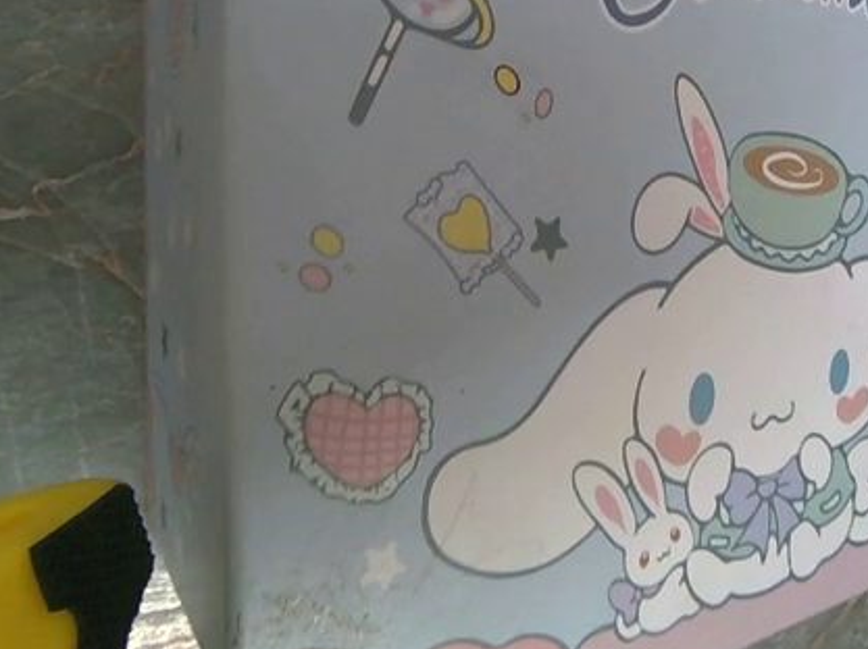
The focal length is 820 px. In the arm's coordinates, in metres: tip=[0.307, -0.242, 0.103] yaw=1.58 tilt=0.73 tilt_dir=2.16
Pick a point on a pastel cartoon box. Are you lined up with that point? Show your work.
Pastel cartoon box: pixel (585, 184)
Going straight down, the gripper lands at: (467, 473)
Error right in the picture ≈ 0.019 m
Error up in the picture ≈ 0.038 m
Picture right, in the arm's axes = (cos(yaw), sin(yaw)) = (cos(1.58), sin(1.58)) = (-0.009, 1.000)
Picture up, in the arm's axes = (-sin(yaw), cos(yaw)) = (-1.000, -0.009)
Move = error right × picture right + error up × picture up = 0.019 × (-0.009, 1.000) + 0.038 × (-1.000, -0.009) = (-0.038, 0.019) m
Target = tip + move = (0.307, -0.242) + (-0.038, 0.019) = (0.269, -0.223) m
Length of the move = √((-0.038)² + 0.019²) = 0.042 m
Lined up (within 0.02 m)? 0.042 ≥ 0.02, so no
